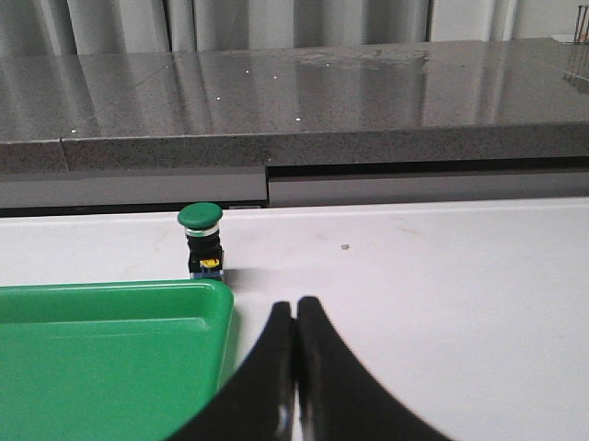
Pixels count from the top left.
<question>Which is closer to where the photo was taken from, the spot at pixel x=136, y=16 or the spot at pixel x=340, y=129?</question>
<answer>the spot at pixel x=340, y=129</answer>
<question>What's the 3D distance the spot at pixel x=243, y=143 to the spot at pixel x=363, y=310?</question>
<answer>around 0.234 m</answer>
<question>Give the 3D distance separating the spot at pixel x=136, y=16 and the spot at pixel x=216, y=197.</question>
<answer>around 0.714 m</answer>
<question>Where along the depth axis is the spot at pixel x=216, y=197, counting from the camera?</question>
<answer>around 0.564 m</answer>
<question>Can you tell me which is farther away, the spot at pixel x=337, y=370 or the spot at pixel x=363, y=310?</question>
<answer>the spot at pixel x=363, y=310</answer>
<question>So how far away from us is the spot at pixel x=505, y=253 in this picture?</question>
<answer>around 0.459 m</answer>
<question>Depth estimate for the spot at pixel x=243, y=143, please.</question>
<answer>around 0.514 m</answer>
